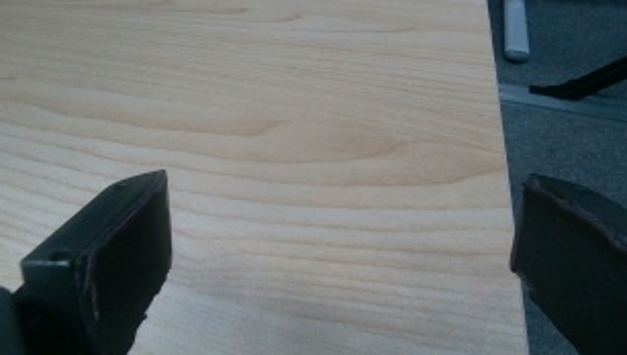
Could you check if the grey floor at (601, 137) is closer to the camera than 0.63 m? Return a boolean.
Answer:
False
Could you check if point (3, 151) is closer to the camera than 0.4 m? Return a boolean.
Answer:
True
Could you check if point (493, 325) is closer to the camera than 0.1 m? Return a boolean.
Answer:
False
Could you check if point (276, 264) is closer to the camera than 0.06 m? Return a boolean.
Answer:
False
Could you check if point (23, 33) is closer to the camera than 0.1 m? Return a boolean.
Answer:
False
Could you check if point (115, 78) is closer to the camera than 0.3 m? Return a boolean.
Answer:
True
